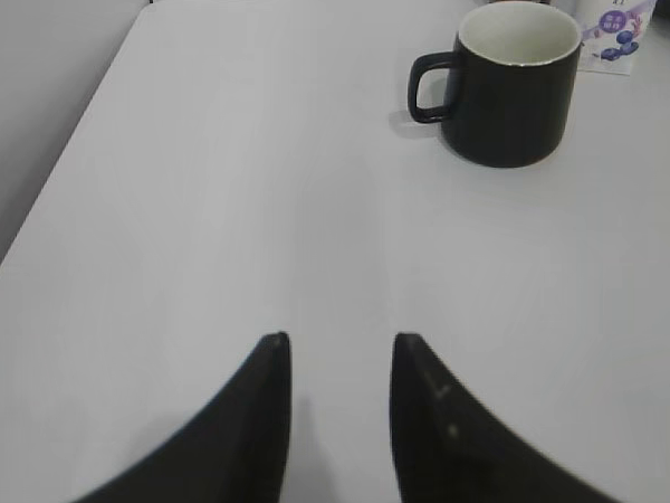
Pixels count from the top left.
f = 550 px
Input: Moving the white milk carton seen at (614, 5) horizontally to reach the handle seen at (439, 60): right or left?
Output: left
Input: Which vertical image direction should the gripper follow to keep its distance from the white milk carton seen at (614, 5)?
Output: down
